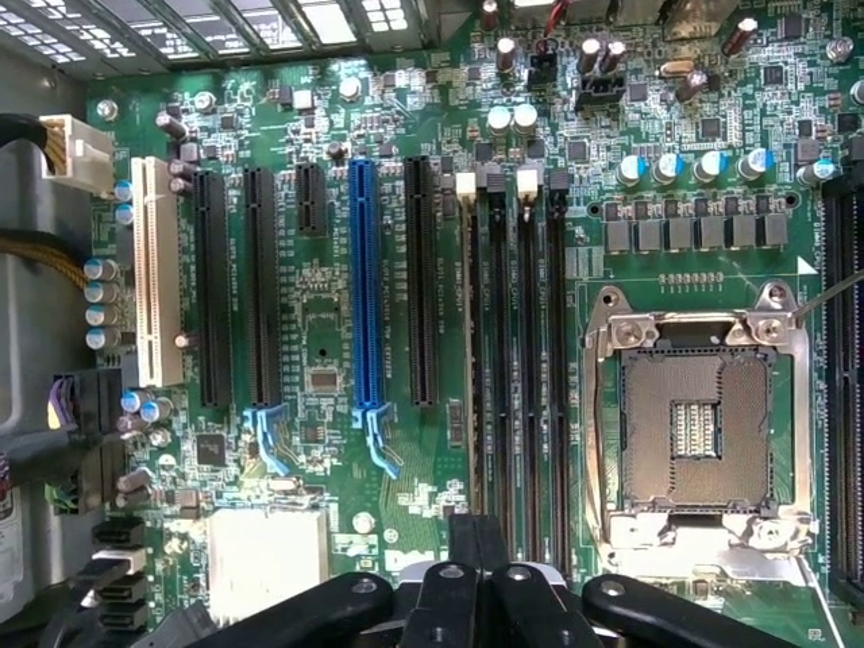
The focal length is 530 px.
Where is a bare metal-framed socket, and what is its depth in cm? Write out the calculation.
Pixel: (704, 420)
Endpoints: (694, 312), (703, 567)
Size in the image = sqrt((703 - 694)^2 + (567 - 312)^2) = 255 px
True size ≈ 8.7 cm
Distance = focal length * true size / size in the image = 530 * 8.7 / 255 = 18.1 cm
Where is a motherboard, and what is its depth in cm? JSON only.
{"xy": [326, 311], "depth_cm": 20.4}
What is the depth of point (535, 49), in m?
0.17
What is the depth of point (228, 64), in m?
0.21
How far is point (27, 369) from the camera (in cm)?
19.2
